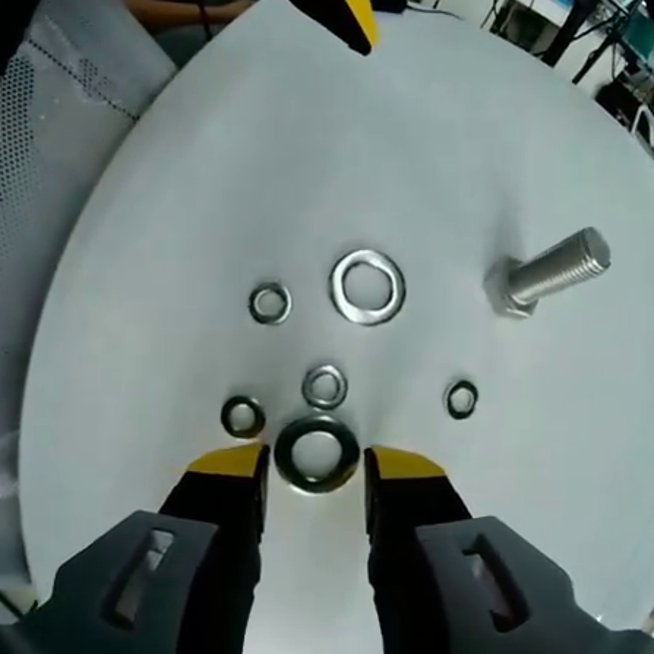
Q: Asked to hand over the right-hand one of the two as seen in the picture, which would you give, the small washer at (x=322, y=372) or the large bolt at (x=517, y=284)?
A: The large bolt
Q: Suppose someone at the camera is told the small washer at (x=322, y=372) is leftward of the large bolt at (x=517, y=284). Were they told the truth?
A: Yes
